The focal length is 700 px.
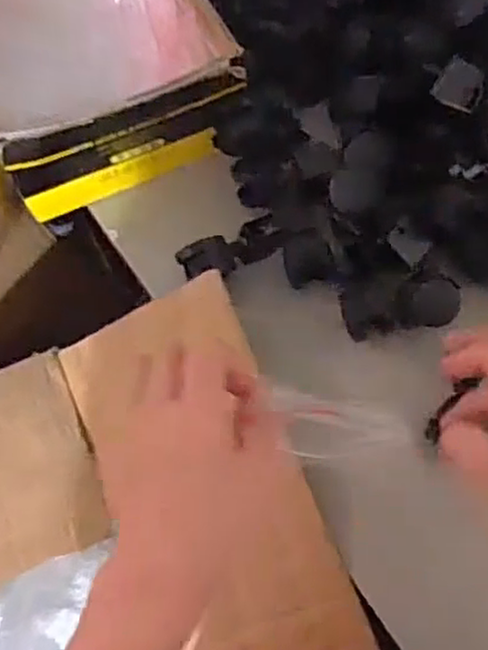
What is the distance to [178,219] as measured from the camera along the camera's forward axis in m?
0.636

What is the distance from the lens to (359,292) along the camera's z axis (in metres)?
0.559

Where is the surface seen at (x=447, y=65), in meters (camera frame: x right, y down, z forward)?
(0.157, -0.200, 0.545)

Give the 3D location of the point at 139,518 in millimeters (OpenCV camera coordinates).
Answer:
(-52, 98, 356)

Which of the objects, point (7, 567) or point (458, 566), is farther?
point (7, 567)

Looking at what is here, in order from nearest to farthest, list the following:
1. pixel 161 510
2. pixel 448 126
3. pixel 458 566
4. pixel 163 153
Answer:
pixel 161 510 < pixel 458 566 < pixel 448 126 < pixel 163 153

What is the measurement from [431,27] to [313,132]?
0.131 meters

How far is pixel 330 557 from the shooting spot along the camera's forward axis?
500 mm

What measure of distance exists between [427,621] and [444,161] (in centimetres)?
34.2

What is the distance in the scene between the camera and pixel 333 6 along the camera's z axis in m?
0.613

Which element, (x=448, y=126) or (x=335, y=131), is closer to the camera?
(x=448, y=126)

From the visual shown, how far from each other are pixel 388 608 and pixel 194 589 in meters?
0.194

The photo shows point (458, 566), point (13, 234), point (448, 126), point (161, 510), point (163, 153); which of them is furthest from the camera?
point (13, 234)

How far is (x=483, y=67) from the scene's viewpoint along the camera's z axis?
536mm

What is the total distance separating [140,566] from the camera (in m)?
0.352

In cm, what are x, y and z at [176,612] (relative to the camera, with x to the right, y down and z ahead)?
(-3.4, 14.8, 35.7)

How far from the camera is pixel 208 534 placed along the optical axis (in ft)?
1.230

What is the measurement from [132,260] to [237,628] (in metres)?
0.318

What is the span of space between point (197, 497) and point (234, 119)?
1.183 feet

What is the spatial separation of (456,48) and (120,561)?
444 millimetres

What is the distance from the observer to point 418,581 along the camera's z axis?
489 millimetres

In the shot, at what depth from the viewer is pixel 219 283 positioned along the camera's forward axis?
0.553m

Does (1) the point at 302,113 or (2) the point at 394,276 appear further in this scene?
(1) the point at 302,113
